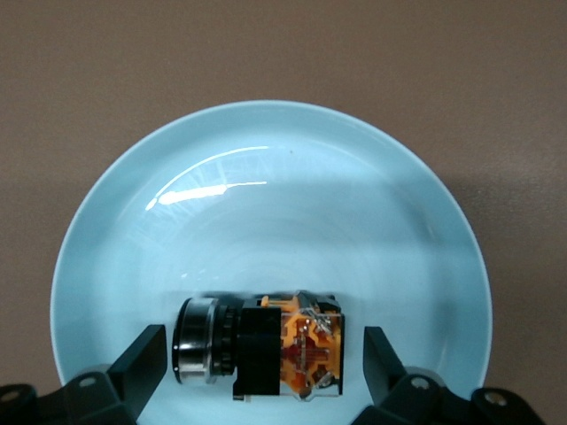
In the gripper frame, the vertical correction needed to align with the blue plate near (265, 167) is 8.4 centimetres up.
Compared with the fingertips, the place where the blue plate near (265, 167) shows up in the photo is higher.
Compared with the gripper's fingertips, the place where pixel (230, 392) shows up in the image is lower.
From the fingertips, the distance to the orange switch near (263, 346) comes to 3.3 centimetres.
